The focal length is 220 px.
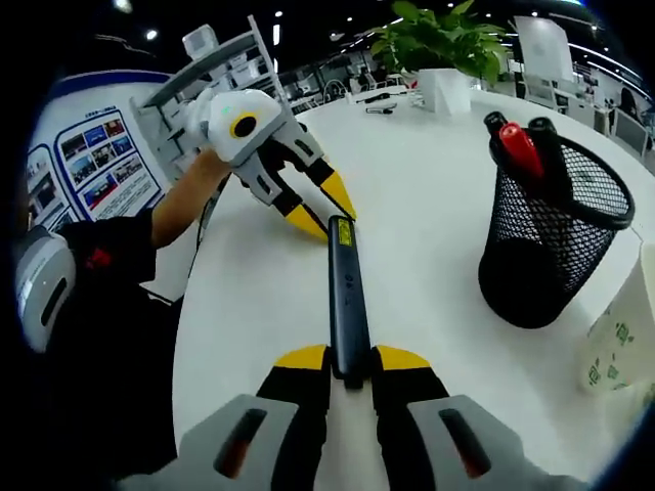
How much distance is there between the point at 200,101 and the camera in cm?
13.3

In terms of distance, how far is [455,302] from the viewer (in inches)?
5.18

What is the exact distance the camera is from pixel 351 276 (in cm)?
16.1

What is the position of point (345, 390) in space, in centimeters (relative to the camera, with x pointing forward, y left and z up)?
(11.4, -0.1, -8.8)

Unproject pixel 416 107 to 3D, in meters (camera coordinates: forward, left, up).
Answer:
(0.550, -0.230, 0.450)

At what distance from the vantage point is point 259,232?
10.88 inches

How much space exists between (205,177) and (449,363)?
0.362 m

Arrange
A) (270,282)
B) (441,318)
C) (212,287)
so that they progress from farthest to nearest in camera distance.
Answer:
(212,287), (270,282), (441,318)

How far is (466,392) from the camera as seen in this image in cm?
8.9

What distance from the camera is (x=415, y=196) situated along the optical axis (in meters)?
0.225

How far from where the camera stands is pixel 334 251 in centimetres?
17.9

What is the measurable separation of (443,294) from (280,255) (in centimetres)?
16.6

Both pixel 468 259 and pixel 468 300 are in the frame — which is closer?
pixel 468 300

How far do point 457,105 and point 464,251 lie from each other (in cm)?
48.8

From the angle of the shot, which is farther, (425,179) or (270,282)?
(425,179)

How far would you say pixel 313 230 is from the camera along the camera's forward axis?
203 millimetres

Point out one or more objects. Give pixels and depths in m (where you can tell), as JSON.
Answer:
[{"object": "white worktop", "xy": [430, 194], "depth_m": 0.220}, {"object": "red-capped marker", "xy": [520, 148]}, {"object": "white paper cup", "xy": [620, 332]}, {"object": "pen holder", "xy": [550, 240]}, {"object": "green plant", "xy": [440, 46]}]

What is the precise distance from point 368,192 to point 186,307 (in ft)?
0.916
